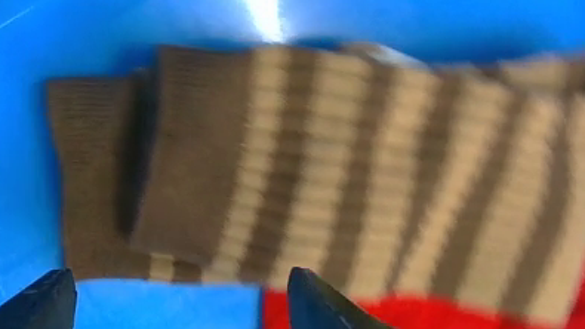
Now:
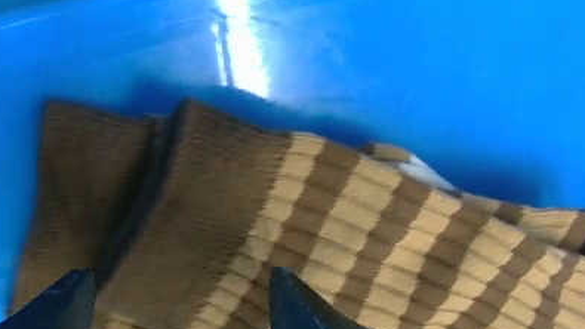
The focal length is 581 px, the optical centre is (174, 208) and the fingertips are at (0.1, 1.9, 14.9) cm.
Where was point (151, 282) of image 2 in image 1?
[174, 214]
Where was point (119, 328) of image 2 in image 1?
[160, 265]
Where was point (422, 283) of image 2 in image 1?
[421, 156]
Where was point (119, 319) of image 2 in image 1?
[157, 257]
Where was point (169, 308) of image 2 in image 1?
[197, 235]
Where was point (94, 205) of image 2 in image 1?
[108, 159]
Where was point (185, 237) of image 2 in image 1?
[191, 166]
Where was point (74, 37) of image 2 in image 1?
[62, 20]
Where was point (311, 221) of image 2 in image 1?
[295, 123]
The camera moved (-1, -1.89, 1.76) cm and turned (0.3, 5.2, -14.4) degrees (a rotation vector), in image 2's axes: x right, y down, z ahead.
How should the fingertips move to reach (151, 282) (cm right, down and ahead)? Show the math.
In image 1: (174, 214)
Lens distortion: small
Corrected for the turn = (174, 214) rotated by (-0.3, -5.2, 14.4) degrees = (120, 210)
Parallax in y = 210 - 282 = -72 px
Pixels from centre = 210 - 208 = 2 px
Depth = (focal length · move down - pixels from centre · move ahead) / parallax = (581 · (-1.89) - 2 · 1.76) / (-72) = (-1098.09 - 3.52) / (-72) = -1101.61 / (-72) = 15.3 cm
Right of the camera = (x - centre x) · depth / focal length = (151 - 174) · 15.3 / 581 = -0.6 cm
Down from the camera = (y - centre y) · depth / focal length = (282 - 208) · 15.3 / 581 = 1.9 cm
From the fingertips = (right, down, depth) - fingertips = (-0.6, 1.9, 15.3) - (0.1, 1.9, 14.9) = (-0.7, 0.0, 0.4) cm
Would the fingertips close on that exact spot? yes
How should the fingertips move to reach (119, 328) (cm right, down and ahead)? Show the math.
In image 1: (160, 265)
Lens distortion: small
Corrected for the turn = (160, 265) rotated by (-0.3, -5.2, 14.4) degrees = (93, 257)
Parallax in y = 257 - 328 = -71 px
Pixels from centre = 257 - 208 = 49 px
Depth = (focal length · move down - pixels from centre · move ahead) / parallax = (581 · (-1.89) - 49 · 1.76) / (-71) = (-1098.09 - 86.24) / (-71) = -1184.33 / (-71) = 16.7 cm
Right of the camera = (x - centre x) · depth / focal length = (119 - 174) · 16.7 / 581 = -1.6 cm
Down from the camera = (y - centre y) · depth / focal length = (328 - 208) · 16.7 / 581 = 3.4 cm
From the fingertips = (right, down, depth) - fingertips = (-1.6, 3.4, 16.7) - (0.1, 1.9, 14.9) = (-1.7, 1.5, 1.8) cm
Would the fingertips close on that exact spot? no
